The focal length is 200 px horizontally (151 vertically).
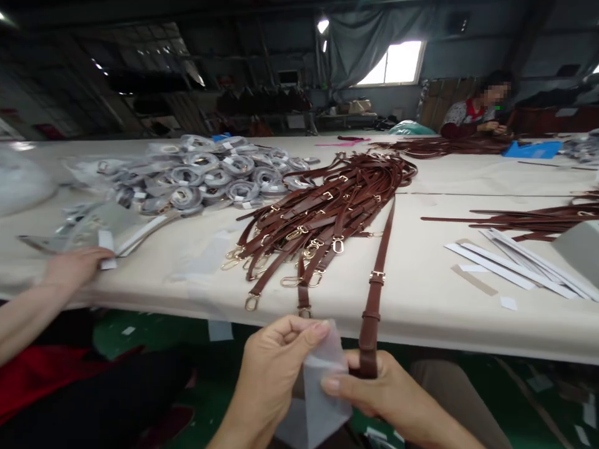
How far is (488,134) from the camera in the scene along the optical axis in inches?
47.04

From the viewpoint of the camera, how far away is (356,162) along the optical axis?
38.28 inches

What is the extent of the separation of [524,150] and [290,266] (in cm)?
138.3

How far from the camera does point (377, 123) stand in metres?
4.919

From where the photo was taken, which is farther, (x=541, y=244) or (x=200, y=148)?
(x=200, y=148)

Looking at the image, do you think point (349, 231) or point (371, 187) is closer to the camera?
point (349, 231)

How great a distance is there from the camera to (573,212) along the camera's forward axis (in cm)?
45.1

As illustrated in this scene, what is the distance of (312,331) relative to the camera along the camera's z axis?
22.9 cm

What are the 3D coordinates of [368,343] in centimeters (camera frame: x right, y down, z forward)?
(8.1, 18.4, 22.7)

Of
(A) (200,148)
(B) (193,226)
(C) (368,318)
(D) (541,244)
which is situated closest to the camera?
(C) (368,318)

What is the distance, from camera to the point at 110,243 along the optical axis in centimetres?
61.4

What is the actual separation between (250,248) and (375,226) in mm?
340

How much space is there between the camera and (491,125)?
113.2 centimetres

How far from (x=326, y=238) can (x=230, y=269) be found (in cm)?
23.1

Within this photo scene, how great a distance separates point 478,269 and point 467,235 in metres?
0.134

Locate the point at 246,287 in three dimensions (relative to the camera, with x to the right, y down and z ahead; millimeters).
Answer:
(-101, 167, 426)

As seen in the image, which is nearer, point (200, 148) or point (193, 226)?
point (193, 226)

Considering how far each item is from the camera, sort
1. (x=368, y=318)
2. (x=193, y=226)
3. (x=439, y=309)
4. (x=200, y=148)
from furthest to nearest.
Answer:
(x=200, y=148) > (x=193, y=226) > (x=439, y=309) > (x=368, y=318)

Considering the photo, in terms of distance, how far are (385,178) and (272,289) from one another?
1.984 ft

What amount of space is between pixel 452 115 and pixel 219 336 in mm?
2035

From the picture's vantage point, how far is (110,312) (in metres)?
1.290

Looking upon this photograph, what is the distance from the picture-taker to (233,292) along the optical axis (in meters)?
0.429

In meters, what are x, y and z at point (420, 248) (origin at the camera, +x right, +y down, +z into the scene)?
(0.288, 0.077, 0.440)
